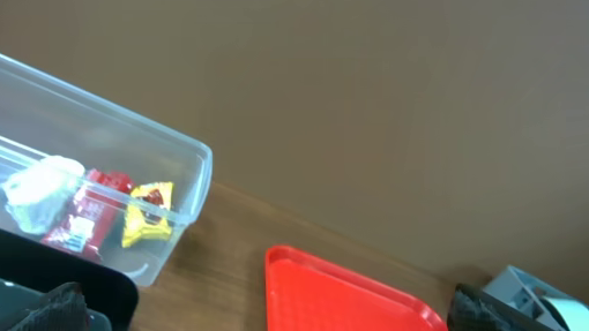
Prompt: Estimate the distance from the camera to the point at (574,167).
Response: The point at (574,167) lies at roughly 0.673 metres from the camera.

Prompt: camera to the point at (275,237) distance pls
Response: The distance from the camera to the point at (275,237) is 0.569 metres.

Prompt: The point at (536,329): more than 0.044 metres from the lens or not?
Response: Yes.

Prompt: In terms of distance from the camera, by what margin does the point at (260,90) exceed the point at (97,309)?
Response: Compared with the point at (97,309), the point at (260,90) is farther from the lens by 0.274 metres.

